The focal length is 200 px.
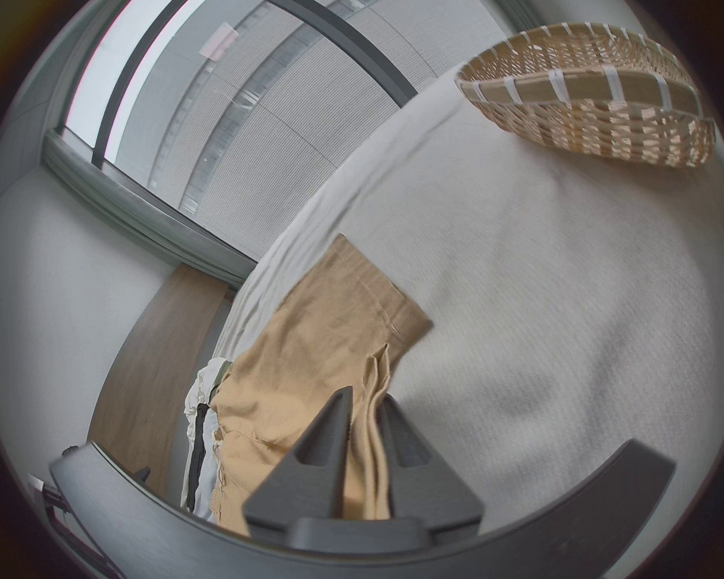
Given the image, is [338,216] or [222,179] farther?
[222,179]

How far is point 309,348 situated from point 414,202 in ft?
0.67

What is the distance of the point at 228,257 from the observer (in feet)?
3.71

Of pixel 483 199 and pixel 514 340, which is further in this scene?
pixel 483 199

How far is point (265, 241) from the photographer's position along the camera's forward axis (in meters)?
1.24

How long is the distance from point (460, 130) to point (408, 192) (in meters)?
0.14

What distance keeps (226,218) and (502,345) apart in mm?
1477

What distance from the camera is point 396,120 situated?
1.956ft

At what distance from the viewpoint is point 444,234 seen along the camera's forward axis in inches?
6.09

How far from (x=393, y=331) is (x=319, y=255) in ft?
0.82

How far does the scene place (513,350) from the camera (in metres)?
0.08

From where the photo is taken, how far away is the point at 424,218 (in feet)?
0.60

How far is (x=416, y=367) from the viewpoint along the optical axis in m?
0.12

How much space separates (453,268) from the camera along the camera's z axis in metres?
0.13

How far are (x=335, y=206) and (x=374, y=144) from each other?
0.34 meters

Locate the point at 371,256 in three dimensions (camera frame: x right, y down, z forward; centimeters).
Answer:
(1.2, -3.8, 22.1)

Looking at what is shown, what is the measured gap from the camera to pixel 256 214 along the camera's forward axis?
1111 millimetres

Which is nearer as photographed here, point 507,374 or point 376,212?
point 507,374

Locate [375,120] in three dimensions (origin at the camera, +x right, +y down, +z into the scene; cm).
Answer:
(7.8, -93.5, 87.0)

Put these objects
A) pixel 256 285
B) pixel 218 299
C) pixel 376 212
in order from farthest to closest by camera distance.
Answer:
pixel 218 299
pixel 256 285
pixel 376 212

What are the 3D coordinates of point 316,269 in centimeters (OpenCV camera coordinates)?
(-6.9, -3.2, 29.8)

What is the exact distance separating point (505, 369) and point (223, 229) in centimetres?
152.7

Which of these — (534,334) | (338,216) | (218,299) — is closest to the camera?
(534,334)
